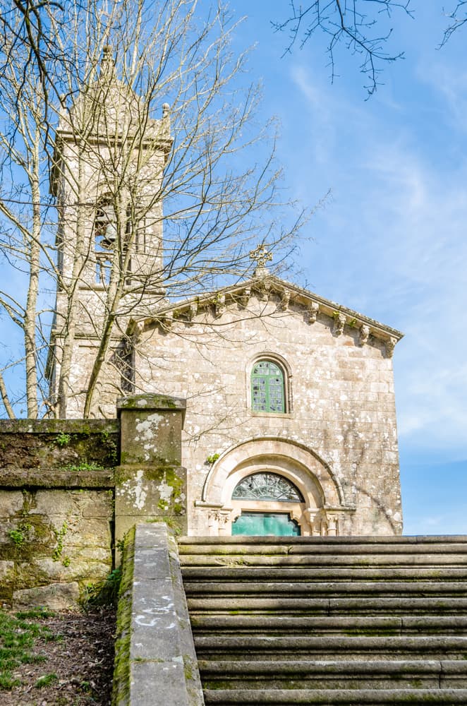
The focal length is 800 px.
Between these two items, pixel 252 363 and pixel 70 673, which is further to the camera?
pixel 252 363

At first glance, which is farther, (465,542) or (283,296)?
(283,296)

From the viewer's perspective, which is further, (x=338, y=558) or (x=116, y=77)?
(x=116, y=77)

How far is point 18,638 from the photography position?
5.84 meters

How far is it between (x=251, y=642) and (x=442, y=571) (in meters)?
2.10

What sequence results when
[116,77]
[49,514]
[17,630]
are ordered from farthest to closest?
[116,77], [49,514], [17,630]

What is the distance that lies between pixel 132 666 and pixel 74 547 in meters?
3.24

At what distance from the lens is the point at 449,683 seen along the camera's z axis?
513 centimetres

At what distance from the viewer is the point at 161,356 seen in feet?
55.9

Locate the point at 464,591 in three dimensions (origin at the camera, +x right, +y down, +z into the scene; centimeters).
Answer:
(184, 189, 634)

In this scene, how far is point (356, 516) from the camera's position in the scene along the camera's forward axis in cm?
1675

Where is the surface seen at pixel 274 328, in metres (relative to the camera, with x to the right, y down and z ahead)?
(0.93, -0.55, 18.08)

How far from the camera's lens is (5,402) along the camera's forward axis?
44.1ft

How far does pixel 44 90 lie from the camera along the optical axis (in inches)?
220

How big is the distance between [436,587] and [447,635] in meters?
0.57

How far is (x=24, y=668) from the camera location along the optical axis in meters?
5.25

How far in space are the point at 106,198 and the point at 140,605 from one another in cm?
1156

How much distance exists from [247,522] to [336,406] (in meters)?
3.20

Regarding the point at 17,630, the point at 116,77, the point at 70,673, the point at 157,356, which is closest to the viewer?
the point at 70,673

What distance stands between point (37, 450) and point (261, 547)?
2360 mm

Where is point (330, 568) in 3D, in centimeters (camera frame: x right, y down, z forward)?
(81, 181, 670)

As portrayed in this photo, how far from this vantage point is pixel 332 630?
571cm

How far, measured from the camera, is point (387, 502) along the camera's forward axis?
17000 mm
